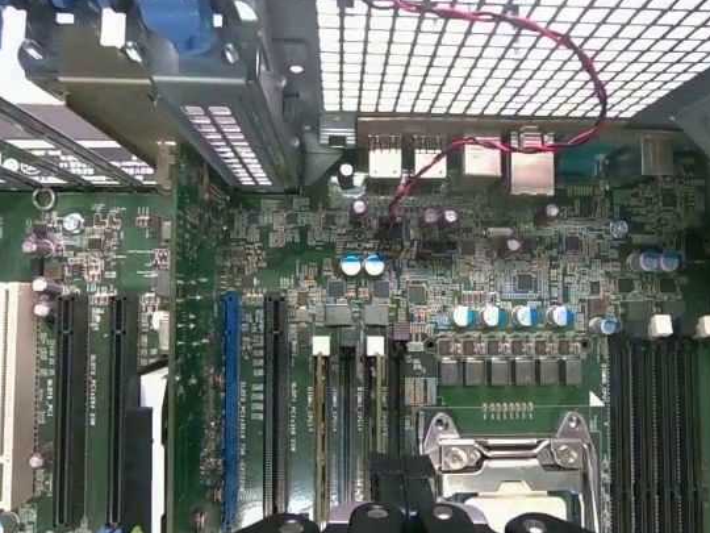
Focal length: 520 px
<question>What depth does the camera see point (569, 441) at (centimetres)? Digits only.</question>
<answer>21.1</answer>
<question>distance from camera to point (596, 248) (centimetres)? Digits only.</question>
<answer>22.1</answer>
<question>Is point (101, 532) more distant from the camera than 41 cm? True or false?</question>
<answer>False.</answer>
<question>please estimate depth for point (166, 269)
Give it in centimetres. Digits only.</question>
<answer>21.6</answer>
<question>Estimate the real-world distance between point (101, 532) and point (521, 96). Give it in centimetres. Digits only.</question>
<answer>21.9</answer>
<question>Straight-line distance, point (166, 269) to point (325, 238) (centimetres)? Digits only.</question>
<answer>6.7</answer>
